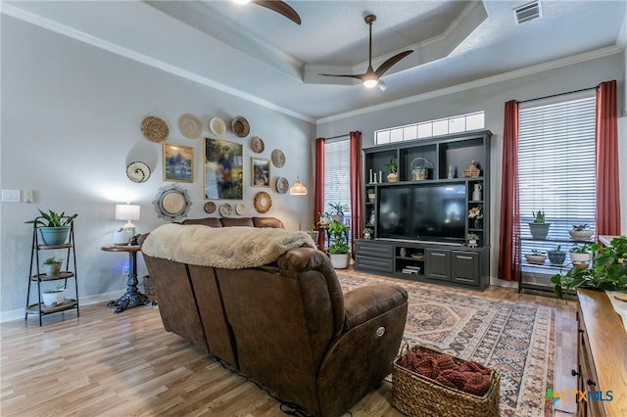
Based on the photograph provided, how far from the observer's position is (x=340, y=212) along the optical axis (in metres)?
6.56

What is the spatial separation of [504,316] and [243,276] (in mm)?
3040

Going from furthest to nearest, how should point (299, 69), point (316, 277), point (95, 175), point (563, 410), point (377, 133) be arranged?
point (377, 133) → point (299, 69) → point (95, 175) → point (563, 410) → point (316, 277)

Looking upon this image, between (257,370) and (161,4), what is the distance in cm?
368

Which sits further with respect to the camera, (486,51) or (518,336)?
(486,51)

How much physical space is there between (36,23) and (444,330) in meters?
5.41

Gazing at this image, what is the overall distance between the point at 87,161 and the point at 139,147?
66 centimetres

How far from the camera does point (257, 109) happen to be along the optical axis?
5.83 meters

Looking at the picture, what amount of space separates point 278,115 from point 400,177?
2.80 metres

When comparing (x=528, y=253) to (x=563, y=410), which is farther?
(x=528, y=253)

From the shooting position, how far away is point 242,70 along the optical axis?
15.0 ft

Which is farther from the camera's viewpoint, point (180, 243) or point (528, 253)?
point (528, 253)

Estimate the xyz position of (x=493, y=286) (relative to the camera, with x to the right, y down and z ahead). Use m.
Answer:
(2.74, 1.19, 4.61)

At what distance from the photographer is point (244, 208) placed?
5.61m

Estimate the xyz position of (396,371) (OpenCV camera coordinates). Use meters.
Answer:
(0.48, 0.95, 1.76)

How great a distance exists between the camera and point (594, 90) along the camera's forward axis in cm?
395

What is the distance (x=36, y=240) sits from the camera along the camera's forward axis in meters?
3.19

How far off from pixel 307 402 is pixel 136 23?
4.15 metres

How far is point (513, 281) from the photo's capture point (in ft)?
14.6

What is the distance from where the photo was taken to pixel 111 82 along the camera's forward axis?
12.9 feet

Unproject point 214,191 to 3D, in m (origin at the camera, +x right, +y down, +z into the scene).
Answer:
(-1.68, -0.29, 5.12)

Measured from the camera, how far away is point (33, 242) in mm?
3201

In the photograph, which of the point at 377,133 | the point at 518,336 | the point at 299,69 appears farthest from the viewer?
the point at 377,133
